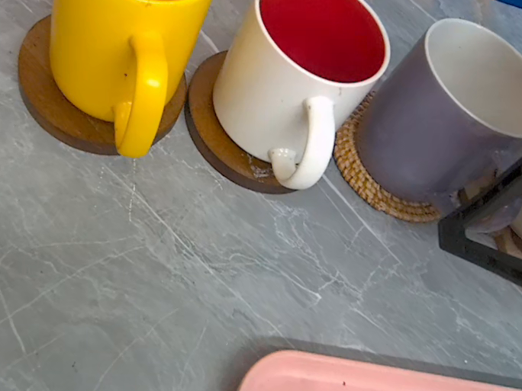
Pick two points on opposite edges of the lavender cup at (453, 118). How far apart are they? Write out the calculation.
Real size ≈ 12.1 cm
Opposite edges: (389, 192), (514, 49)
Size in the image = √((514 − 389)² + (192 − 49)²) = 190 px
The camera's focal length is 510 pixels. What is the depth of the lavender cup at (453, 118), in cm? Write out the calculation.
Depth = focal length × real size / size in the image = 510 × 12.1 / 190 = 32.5 cm
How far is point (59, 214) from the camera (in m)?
0.289
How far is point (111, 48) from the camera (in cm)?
25.6
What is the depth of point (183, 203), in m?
0.317
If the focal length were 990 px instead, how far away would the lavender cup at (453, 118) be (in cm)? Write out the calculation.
Depth = focal length × real size / size in the image = 990 × 12.1 / 190 = 63.0 cm
